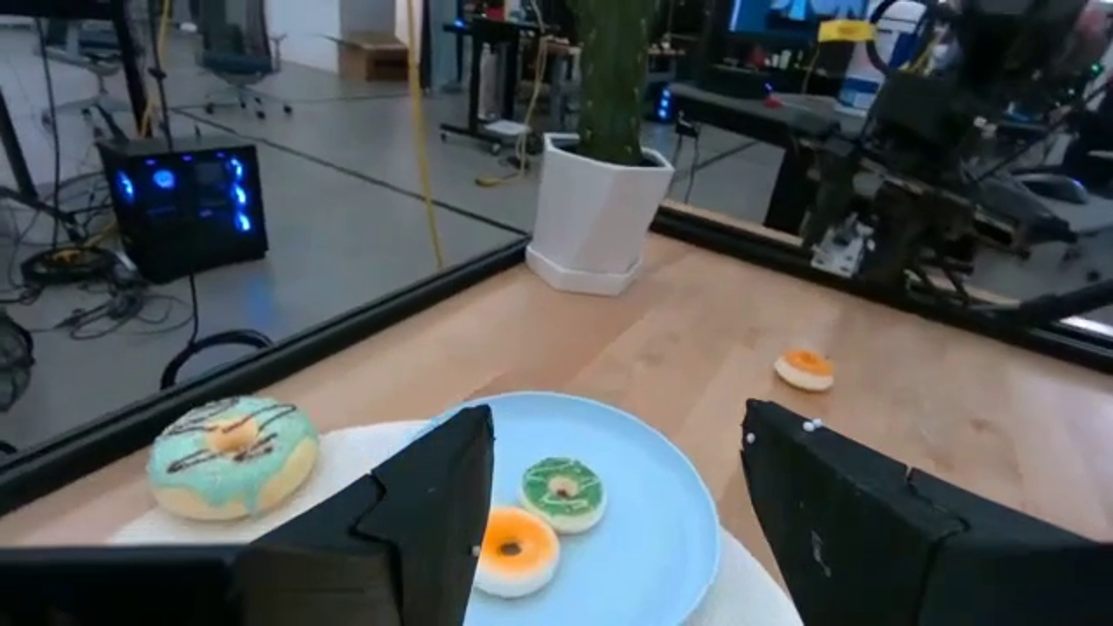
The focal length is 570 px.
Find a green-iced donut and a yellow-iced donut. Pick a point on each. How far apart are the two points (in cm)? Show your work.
Green-iced donut: at (562, 494), depth ≈ 32.2 cm
Yellow-iced donut: at (806, 371), depth ≈ 48.3 cm
Gap in the image plane ≈ 21.7 cm
Depth gap = 48.3 - 32.2 = 16.1 cm
Total distance = sqrt(gap in the image plane^2 + depth gap^2) = sqrt(21.7^2 + 16.1^2) = 27.0 cm
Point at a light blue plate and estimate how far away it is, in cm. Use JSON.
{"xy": [639, 564], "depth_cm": 30.7}
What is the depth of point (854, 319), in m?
0.629
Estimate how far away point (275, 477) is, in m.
0.301
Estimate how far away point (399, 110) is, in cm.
518.1
